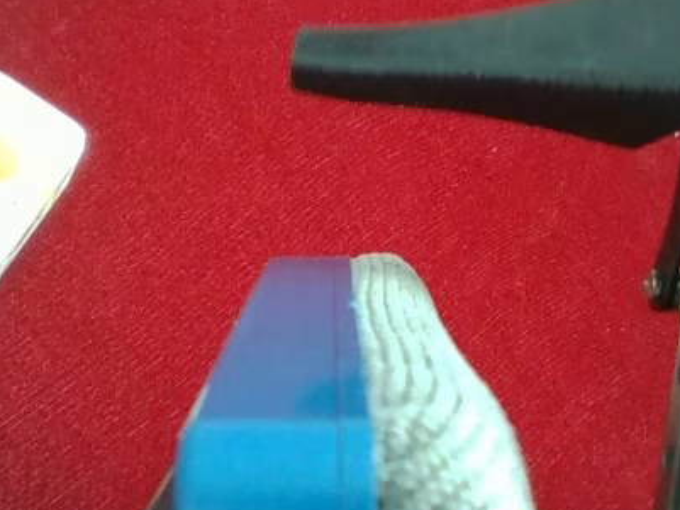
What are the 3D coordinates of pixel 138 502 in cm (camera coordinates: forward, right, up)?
(34.5, -6.8, -8.4)

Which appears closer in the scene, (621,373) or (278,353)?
(278,353)

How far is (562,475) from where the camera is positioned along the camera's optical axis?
0.415m

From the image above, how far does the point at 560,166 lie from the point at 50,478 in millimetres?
257

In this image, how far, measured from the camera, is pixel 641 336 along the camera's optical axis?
1.486 feet

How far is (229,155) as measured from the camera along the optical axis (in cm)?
39.9

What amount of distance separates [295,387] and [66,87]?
1.053ft

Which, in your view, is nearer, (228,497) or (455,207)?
(228,497)

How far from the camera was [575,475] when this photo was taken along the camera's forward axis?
0.418 meters

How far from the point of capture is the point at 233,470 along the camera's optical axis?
0.071 meters

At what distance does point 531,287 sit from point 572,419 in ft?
0.187

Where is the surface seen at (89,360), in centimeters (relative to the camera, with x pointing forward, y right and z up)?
(35.2, -8.6, -3.6)

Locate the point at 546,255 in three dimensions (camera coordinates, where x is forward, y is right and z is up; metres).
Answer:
(0.446, 0.088, 0.000)

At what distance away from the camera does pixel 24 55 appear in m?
0.377

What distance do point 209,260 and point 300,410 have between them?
12.18 inches

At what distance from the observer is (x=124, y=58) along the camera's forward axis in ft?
1.290

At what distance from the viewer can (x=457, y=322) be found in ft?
1.371

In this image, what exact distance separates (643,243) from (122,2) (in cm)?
24.7

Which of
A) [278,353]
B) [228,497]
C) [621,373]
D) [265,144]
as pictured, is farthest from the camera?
[621,373]

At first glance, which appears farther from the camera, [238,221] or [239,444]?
[238,221]

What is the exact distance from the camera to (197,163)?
15.45 inches

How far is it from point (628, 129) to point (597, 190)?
1.009 ft

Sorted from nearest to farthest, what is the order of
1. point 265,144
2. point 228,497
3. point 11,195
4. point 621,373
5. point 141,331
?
1. point 228,497
2. point 11,195
3. point 141,331
4. point 265,144
5. point 621,373
